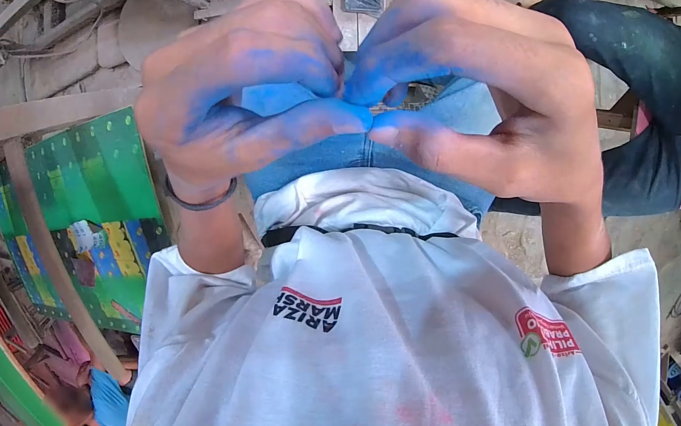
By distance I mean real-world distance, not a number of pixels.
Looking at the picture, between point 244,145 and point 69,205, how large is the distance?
52.2 cm

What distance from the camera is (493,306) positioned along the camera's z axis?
23.1 centimetres

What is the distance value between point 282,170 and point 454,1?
405mm

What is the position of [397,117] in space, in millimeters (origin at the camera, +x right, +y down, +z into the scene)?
(19, -31, 104)

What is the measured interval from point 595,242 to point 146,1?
46.28 inches

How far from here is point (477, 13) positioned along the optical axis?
0.082 metres

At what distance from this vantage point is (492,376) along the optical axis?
168 millimetres

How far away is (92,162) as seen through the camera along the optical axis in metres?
0.385

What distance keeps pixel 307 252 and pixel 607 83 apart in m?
1.201

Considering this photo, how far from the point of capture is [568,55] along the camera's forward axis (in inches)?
2.87

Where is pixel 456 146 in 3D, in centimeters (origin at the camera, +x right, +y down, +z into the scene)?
(3.8, -2.2, 10.2)

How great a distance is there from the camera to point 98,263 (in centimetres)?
45.5

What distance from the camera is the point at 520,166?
0.103 m

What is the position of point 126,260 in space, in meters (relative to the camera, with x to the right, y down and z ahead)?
(-0.344, 0.083, 0.446)

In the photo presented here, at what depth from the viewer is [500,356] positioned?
18.1 cm

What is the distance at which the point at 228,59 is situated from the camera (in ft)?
0.249
